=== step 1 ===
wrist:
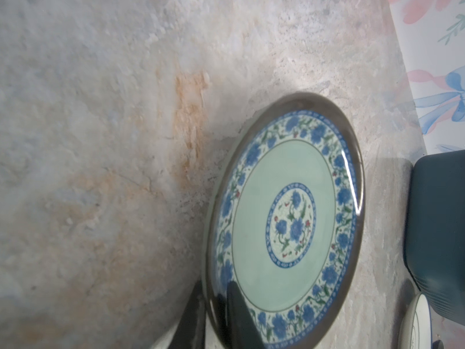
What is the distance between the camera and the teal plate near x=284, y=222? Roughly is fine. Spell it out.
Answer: Thirteen centimetres.
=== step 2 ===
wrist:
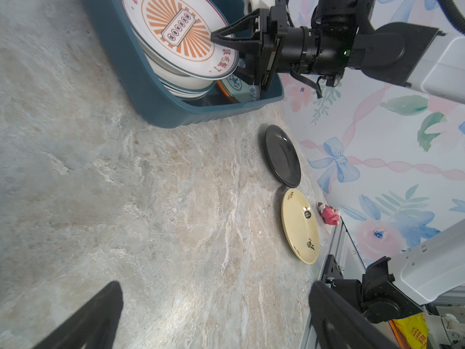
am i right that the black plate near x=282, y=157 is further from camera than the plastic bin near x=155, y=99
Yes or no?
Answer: Yes.
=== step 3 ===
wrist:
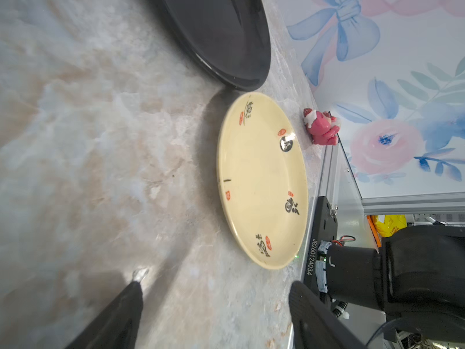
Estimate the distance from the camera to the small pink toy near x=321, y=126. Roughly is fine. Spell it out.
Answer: Thirty-one centimetres.
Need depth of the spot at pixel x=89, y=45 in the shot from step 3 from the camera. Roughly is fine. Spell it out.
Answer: Ten centimetres.
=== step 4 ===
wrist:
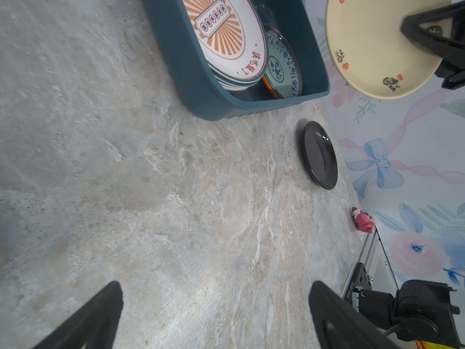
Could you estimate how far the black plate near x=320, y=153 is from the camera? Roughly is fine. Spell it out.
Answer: Forty-seven centimetres.
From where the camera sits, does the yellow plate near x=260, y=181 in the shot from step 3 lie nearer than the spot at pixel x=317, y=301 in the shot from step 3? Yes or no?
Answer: No.
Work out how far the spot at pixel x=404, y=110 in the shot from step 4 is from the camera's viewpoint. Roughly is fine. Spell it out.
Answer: Fifty-four centimetres.
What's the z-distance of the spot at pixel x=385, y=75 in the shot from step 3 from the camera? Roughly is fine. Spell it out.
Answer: Thirty-seven centimetres.
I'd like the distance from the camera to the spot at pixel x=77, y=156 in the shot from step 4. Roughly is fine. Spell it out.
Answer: Sixteen centimetres.
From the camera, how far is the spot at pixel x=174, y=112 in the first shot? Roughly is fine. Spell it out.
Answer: Nine centimetres.
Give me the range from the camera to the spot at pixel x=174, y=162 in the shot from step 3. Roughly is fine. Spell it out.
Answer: Thirteen centimetres.
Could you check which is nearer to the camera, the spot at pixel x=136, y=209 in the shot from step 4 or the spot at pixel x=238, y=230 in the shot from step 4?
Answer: The spot at pixel x=136, y=209 in the shot from step 4.
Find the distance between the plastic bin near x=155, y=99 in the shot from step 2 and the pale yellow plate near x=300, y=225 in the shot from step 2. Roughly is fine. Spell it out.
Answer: Forty centimetres.
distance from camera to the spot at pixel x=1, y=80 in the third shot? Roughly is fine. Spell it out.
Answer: Seven centimetres.
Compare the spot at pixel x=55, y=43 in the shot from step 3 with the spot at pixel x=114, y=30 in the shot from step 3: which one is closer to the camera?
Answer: The spot at pixel x=55, y=43 in the shot from step 3.
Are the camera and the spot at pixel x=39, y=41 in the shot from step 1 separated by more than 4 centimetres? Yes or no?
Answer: Yes.
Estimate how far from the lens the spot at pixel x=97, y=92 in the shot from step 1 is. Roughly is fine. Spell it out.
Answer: Seven centimetres.
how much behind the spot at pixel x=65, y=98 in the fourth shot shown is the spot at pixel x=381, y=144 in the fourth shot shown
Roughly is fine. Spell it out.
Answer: Forty-two centimetres.
